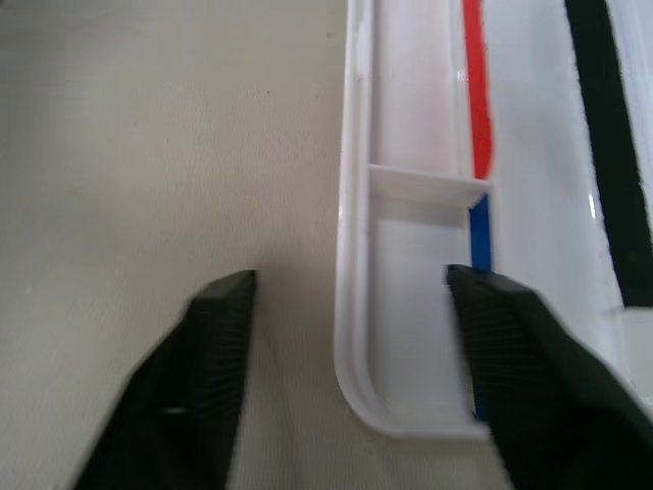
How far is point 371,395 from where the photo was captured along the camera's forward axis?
93 mm

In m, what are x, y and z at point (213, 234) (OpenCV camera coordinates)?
(-0.028, -0.003, 0.105)

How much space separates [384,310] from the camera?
0.102 m

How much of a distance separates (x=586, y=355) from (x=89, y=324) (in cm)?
10.2

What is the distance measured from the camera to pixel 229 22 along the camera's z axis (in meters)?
0.123

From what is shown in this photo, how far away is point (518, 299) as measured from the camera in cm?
7.3

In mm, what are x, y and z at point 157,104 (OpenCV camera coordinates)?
(-46, -39, 113)

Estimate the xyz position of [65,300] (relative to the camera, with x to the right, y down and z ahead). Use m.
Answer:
(-0.061, 0.013, 0.095)

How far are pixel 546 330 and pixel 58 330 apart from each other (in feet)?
0.337

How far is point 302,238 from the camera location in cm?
10.6

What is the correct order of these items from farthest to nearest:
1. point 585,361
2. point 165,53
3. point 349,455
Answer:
point 165,53, point 349,455, point 585,361

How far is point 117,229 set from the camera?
10.2 cm

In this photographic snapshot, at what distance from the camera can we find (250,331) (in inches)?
3.56

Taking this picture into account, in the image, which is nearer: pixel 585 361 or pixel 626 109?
pixel 585 361

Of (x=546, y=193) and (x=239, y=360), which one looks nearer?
(x=239, y=360)

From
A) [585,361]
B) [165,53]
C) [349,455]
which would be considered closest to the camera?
[585,361]

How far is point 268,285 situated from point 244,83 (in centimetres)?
6.0

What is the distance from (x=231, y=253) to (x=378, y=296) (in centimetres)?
3.9

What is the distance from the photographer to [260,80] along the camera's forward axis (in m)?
0.118

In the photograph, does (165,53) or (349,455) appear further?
(165,53)

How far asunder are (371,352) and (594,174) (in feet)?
0.267

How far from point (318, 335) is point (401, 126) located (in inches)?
2.51

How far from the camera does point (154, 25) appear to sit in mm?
120
